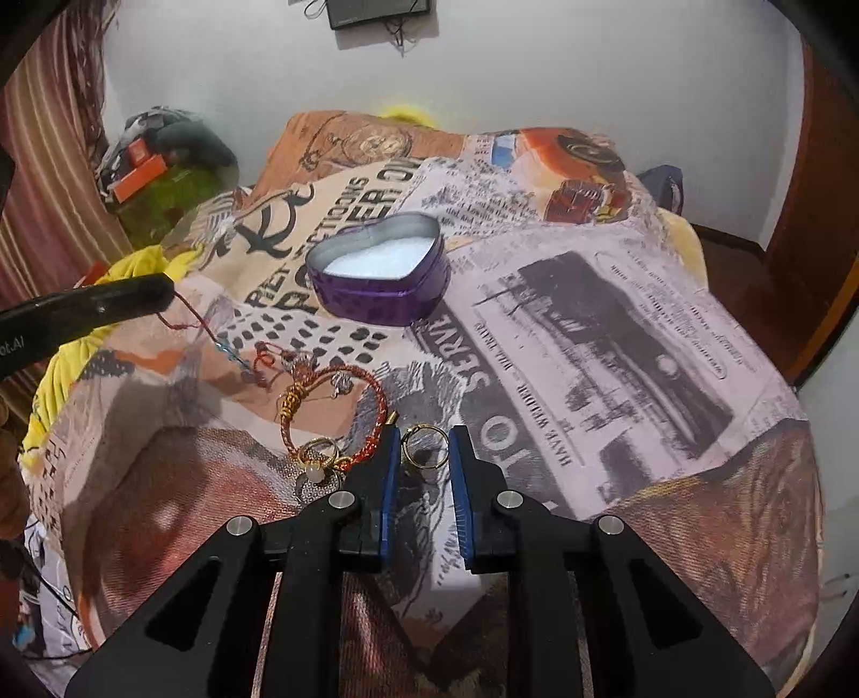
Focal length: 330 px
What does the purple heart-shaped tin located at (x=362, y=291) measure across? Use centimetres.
~9.1cm.

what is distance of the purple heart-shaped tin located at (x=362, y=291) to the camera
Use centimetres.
~19.4cm.

